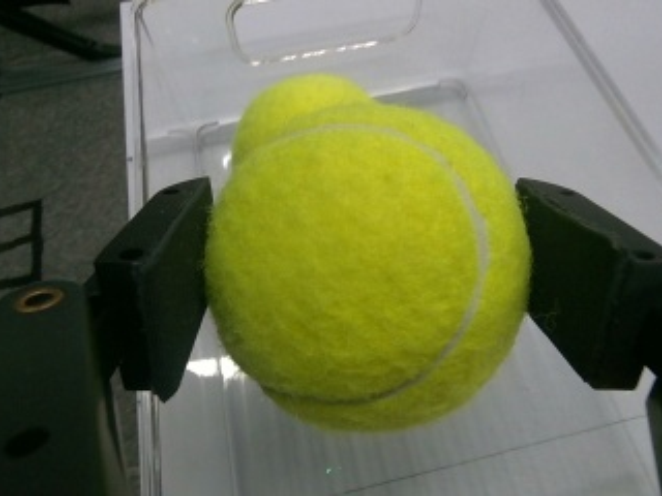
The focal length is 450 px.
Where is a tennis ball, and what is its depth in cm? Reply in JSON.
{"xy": [367, 253], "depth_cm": 7.9}
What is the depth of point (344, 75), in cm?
25.3
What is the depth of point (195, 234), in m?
0.09
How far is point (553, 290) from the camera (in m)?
0.09
